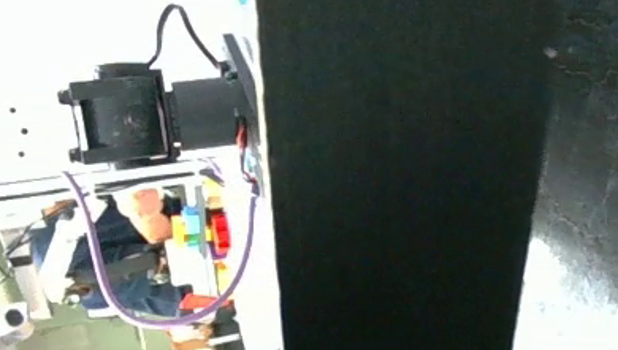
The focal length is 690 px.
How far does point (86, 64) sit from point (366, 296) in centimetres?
90.5

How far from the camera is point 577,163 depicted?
6.23 inches

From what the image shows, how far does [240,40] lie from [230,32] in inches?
2.21

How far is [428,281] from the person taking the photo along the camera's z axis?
0.061m

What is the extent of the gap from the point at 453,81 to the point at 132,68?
58.1 cm

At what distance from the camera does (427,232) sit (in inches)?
2.33

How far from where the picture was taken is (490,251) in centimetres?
5.9

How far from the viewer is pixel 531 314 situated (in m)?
0.189

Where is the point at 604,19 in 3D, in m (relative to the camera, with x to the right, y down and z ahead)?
(0.063, -0.033, 0.143)

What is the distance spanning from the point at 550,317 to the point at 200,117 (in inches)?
18.72

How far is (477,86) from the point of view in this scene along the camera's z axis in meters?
0.054

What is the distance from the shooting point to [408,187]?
0.058 meters

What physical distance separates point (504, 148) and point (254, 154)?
0.579 meters

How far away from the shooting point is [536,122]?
0.055 meters

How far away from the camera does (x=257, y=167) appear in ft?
2.085

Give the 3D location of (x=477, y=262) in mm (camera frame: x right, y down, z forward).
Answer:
(15, 8, 60)

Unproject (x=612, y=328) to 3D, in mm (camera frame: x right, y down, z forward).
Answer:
(72, 36, 152)
